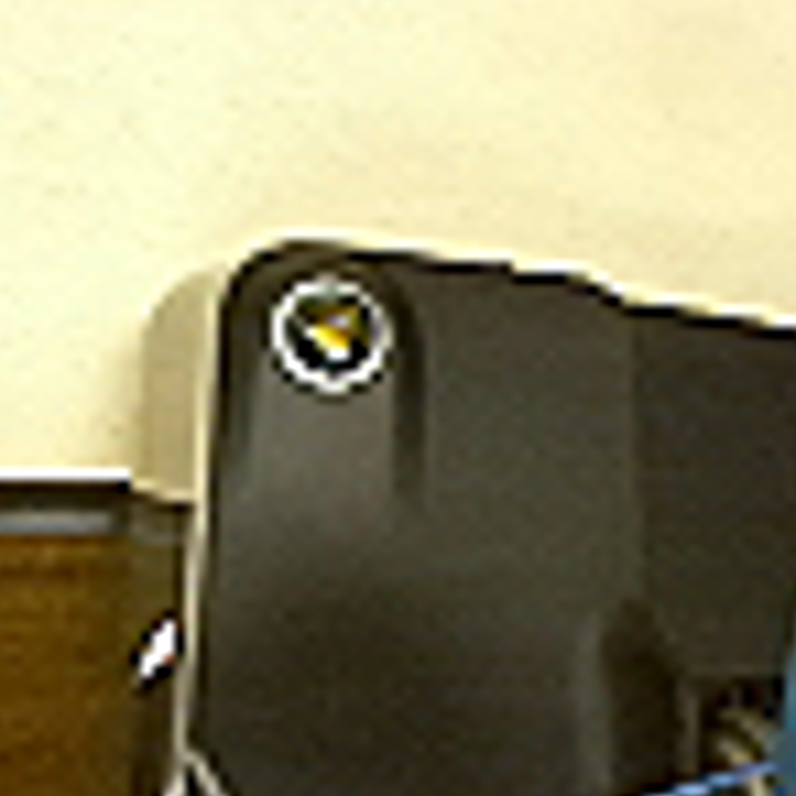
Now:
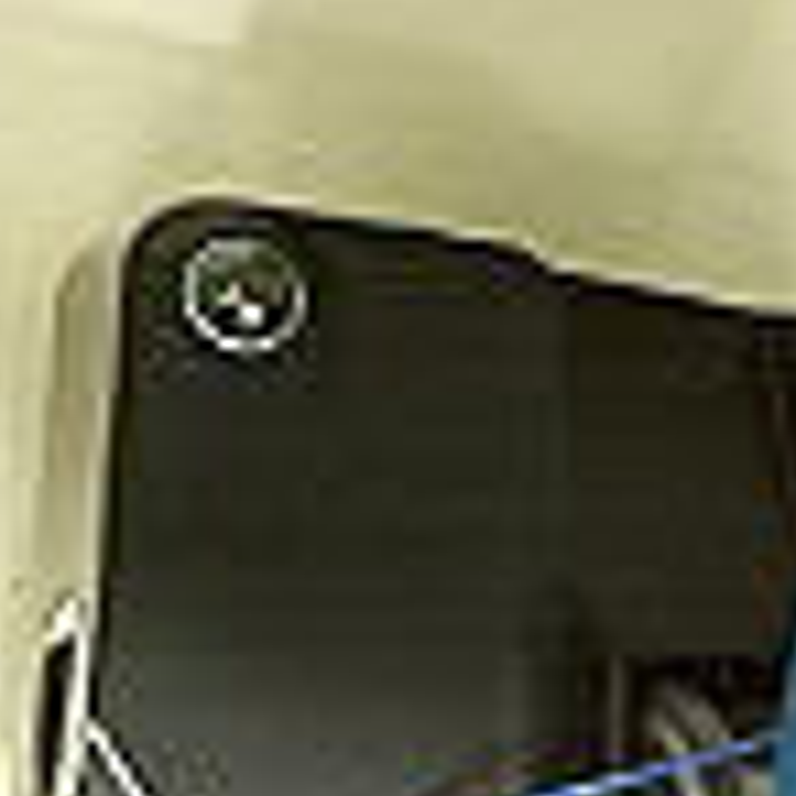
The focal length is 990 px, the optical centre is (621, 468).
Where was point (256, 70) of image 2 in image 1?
[326, 111]
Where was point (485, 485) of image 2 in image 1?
[559, 512]
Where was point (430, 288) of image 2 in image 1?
[504, 322]
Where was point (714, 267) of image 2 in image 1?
[771, 291]
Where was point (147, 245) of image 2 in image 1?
[242, 288]
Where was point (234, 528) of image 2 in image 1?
[323, 557]
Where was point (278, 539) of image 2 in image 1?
[364, 567]
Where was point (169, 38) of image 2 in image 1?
[244, 83]
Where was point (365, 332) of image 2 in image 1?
[443, 366]
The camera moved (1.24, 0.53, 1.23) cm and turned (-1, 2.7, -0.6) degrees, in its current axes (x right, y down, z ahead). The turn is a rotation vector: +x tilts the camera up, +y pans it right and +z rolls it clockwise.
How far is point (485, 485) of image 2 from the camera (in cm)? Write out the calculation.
Match in image 1: (559, 512)
Lens distortion: small
Corrected for the turn = (559, 512) rotated by (1, -2.7, 0.6) degrees = (512, 494)
Disparity in x = 512 − 485 = 27 px
Pixels from centre = 512 − 621 = -109 px
Depth = (focal length × move right − pixels from centre × move ahead) / disparity = (990 × 1.24 − (-109) × 1.23) / 27 = (1227.6 − (-134.07)) / 27 = 1361.67 / 27 = 50.4 cm
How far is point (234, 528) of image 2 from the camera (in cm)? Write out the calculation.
Match in image 1: (323, 557)
Lens distortion: small
Corrected for the turn = (323, 557) rotated by (1, -2.7, 0.6) degrees = (271, 537)
Disparity in x = 271 − 234 = 37 px
Pixels from centre = 271 − 621 = -350 px
Depth = (focal length × move right − pixels from centre × move ahead) / disparity = (990 × 1.24 − (-350) × 1.23) / 37 = (1227.6 − (-430.5)) / 37 = 1658.1 / 37 = 44.8 cm
